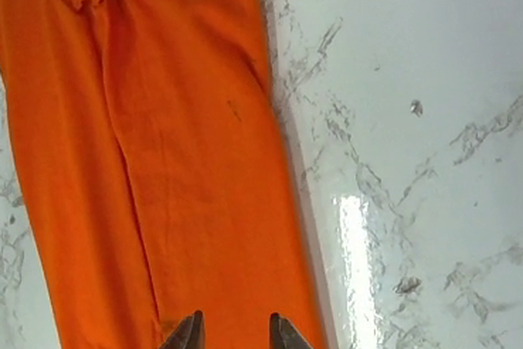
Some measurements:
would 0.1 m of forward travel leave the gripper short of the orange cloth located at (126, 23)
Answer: Yes.
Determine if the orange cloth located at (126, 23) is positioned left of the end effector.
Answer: Yes.
